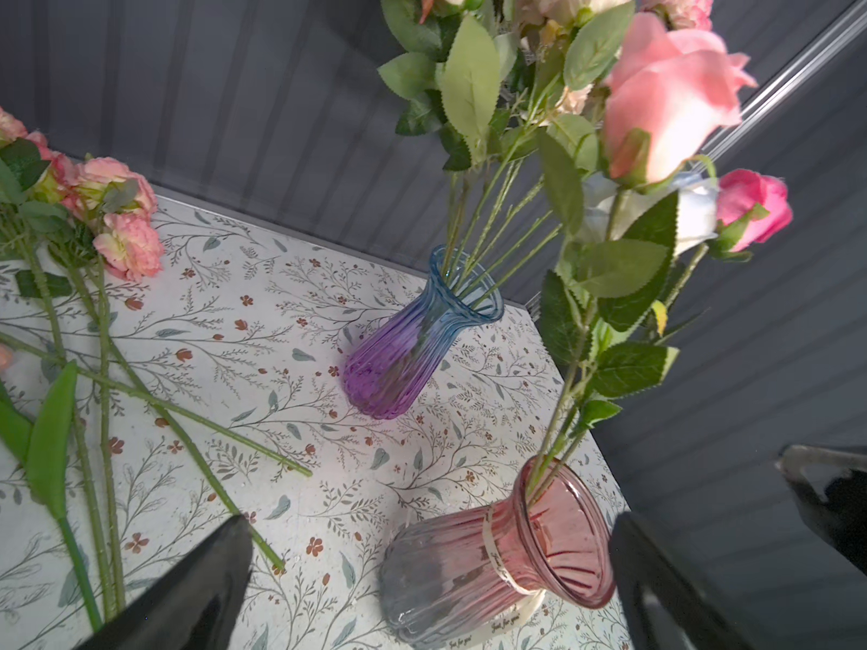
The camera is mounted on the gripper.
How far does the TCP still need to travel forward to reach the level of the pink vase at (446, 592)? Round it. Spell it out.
twelve centimetres
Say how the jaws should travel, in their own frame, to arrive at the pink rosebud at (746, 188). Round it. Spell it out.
right: twenty-three centimetres, up: five centimetres, forward: twenty-one centimetres
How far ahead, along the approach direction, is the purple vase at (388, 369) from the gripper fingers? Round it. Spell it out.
thirty-one centimetres
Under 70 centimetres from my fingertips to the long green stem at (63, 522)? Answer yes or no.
yes
